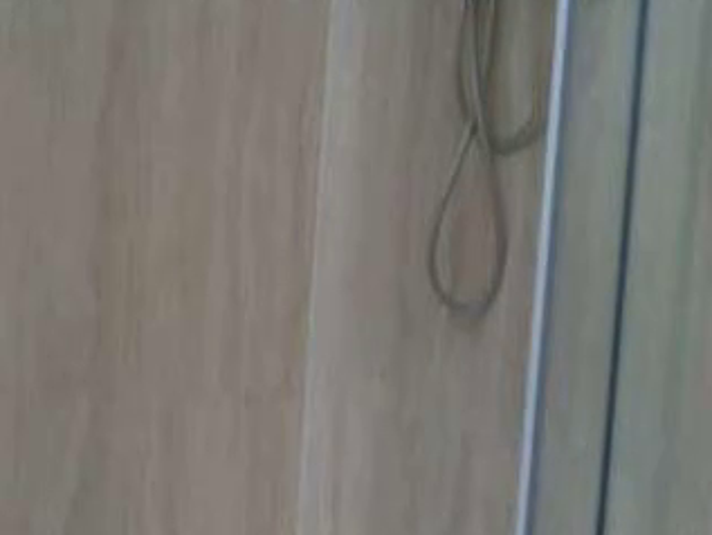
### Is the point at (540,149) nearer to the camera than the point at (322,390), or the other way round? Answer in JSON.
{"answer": "point at (540,149)"}

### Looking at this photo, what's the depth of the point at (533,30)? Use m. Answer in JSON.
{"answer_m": 1.16}

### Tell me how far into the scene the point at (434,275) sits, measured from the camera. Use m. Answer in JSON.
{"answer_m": 1.24}

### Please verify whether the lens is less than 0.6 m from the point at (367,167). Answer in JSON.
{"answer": false}

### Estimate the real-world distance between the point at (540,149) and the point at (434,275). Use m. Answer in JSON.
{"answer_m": 0.25}

